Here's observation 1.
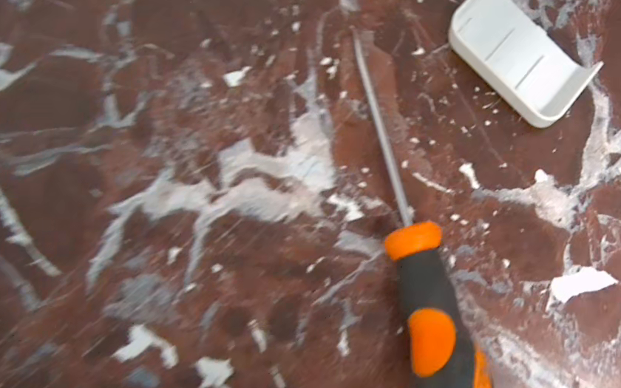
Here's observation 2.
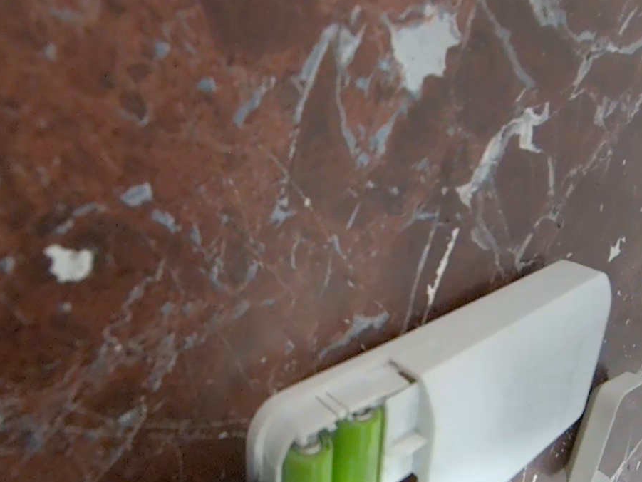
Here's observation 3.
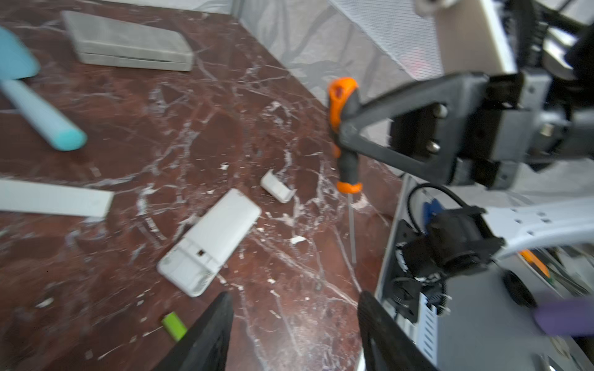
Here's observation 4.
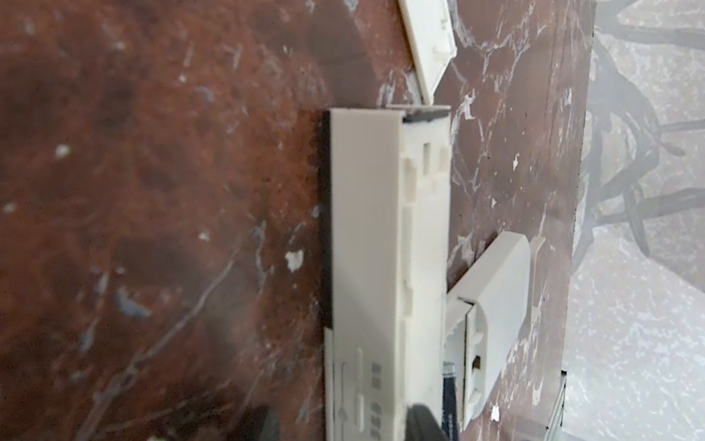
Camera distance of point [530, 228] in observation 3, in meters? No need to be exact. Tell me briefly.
Depth: 0.29 m.
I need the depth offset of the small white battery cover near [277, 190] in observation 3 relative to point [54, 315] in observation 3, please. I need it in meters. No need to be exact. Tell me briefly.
0.18 m behind.
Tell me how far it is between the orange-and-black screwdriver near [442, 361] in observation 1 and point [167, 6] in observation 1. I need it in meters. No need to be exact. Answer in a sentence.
The distance is about 0.15 m.
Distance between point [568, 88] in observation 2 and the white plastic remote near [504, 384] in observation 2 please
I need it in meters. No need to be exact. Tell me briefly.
Approximately 0.08 m.
